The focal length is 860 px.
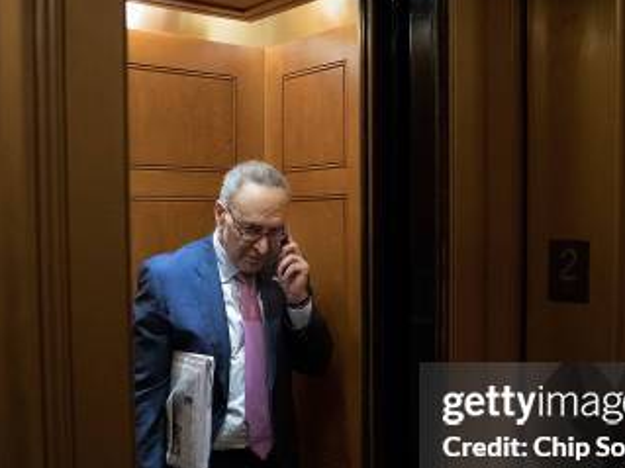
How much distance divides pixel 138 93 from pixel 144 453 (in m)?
0.91

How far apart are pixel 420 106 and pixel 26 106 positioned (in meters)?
0.80

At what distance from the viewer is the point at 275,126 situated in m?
2.37

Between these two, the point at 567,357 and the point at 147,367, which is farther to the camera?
the point at 147,367

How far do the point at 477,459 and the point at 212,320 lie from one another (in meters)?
0.75

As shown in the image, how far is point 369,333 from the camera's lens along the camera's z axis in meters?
1.58

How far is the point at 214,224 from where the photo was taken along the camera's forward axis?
7.85ft

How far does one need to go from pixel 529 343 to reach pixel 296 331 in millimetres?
666

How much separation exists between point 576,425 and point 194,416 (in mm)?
852

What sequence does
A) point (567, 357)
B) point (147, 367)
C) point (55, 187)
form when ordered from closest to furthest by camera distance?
point (55, 187)
point (567, 357)
point (147, 367)

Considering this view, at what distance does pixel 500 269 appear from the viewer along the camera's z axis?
1.53 meters

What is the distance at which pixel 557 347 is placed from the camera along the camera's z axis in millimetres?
1530

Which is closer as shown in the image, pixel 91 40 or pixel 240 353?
pixel 91 40

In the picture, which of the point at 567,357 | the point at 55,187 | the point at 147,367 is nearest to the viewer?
the point at 55,187

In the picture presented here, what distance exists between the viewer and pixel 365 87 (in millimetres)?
1566

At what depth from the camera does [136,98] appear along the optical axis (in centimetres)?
222

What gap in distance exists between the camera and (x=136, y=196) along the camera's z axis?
2.22 metres

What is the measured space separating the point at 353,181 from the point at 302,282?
11.1 inches

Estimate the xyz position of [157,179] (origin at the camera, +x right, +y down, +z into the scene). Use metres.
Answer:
(-0.41, -0.14, 2.26)

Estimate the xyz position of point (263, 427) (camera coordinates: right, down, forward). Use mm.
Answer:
(-119, 470, 2046)

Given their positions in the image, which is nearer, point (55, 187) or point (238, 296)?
point (55, 187)

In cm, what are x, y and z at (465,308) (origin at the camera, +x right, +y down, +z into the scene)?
(27, 13, 148)

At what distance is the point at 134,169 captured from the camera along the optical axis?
2225mm
